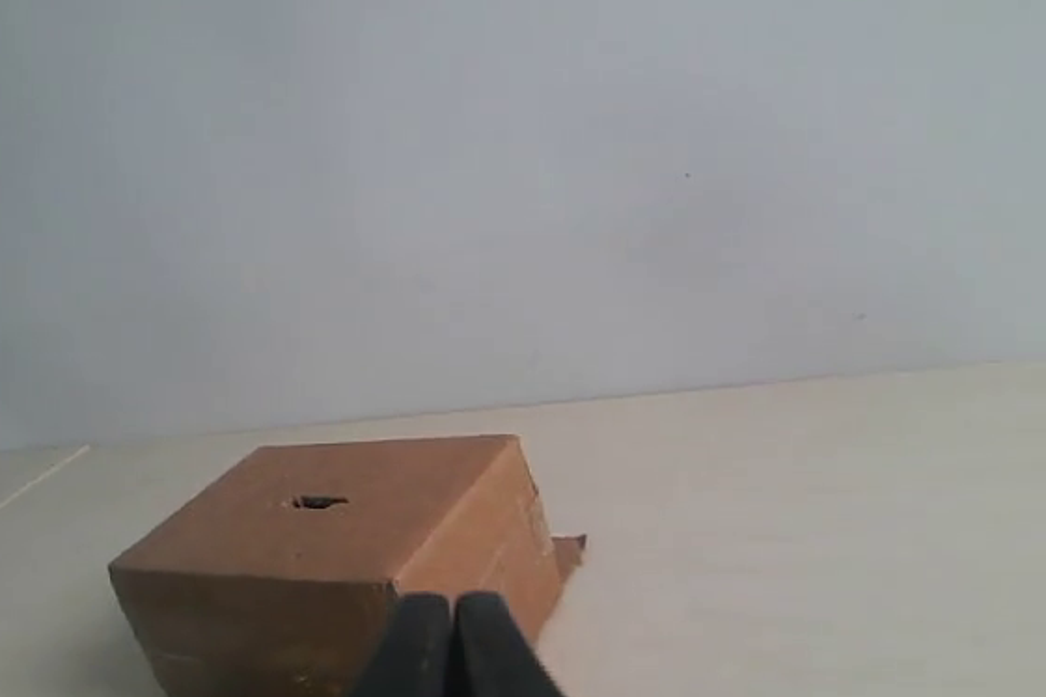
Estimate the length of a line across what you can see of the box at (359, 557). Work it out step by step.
Physical span ≈ 23.8 cm
Endpoints: (141, 643), (535, 489)
Span in pixels = √((535 − 141)² + (643 − 489)²) = 423 px
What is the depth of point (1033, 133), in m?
0.551
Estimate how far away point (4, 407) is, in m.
1.170
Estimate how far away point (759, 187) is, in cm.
63.3
